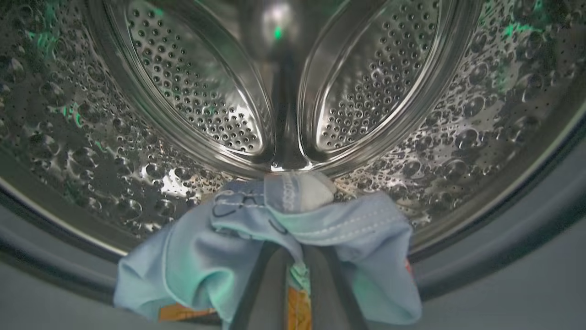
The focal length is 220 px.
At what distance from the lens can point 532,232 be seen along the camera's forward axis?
188mm

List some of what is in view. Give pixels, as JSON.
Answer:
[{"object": "washing machine", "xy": [192, 92]}]
